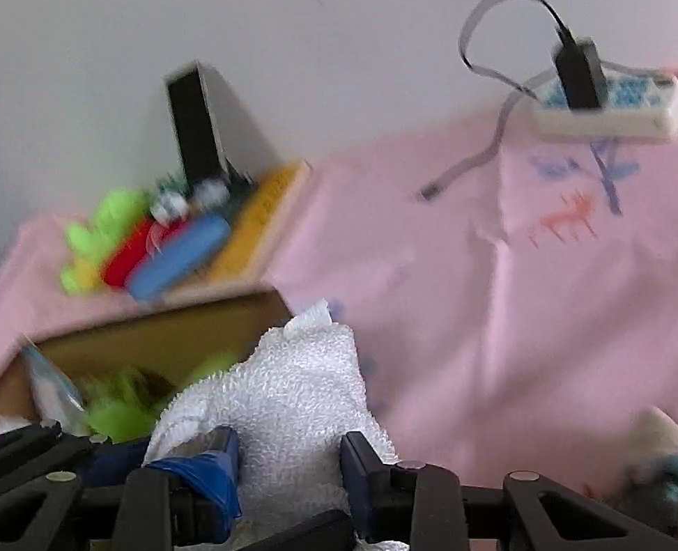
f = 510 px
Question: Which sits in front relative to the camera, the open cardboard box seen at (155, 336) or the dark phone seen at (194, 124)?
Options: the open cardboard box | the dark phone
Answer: the open cardboard box

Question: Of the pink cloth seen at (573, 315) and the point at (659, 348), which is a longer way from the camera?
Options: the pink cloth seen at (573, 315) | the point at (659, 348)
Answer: the pink cloth seen at (573, 315)

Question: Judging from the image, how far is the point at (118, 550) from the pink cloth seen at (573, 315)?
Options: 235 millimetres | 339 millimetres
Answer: 339 millimetres

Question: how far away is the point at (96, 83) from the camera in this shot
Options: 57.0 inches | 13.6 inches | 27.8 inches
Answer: 27.8 inches

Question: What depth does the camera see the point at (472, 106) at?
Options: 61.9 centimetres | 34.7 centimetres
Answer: 61.9 centimetres

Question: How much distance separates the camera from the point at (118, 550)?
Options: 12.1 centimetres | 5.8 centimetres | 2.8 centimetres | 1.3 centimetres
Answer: 5.8 centimetres

